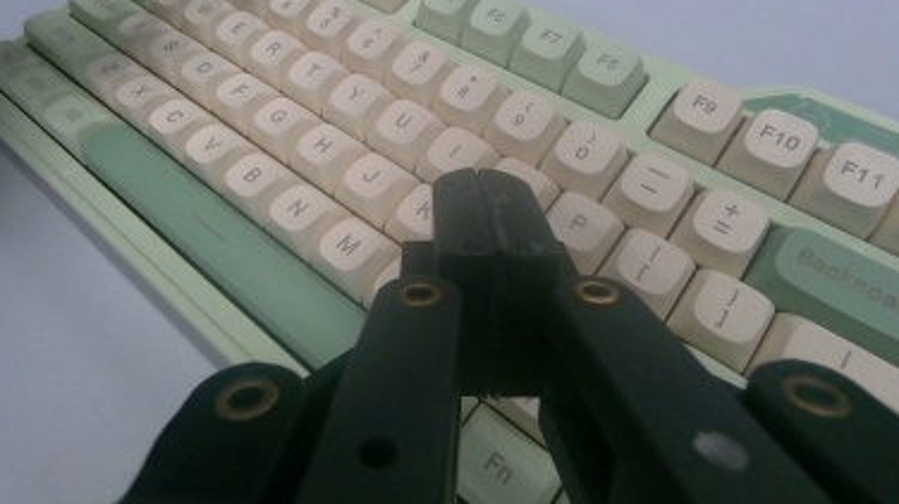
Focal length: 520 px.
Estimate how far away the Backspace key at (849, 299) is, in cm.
11.6
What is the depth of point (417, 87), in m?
0.153
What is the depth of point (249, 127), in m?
0.158
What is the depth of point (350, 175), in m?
0.141
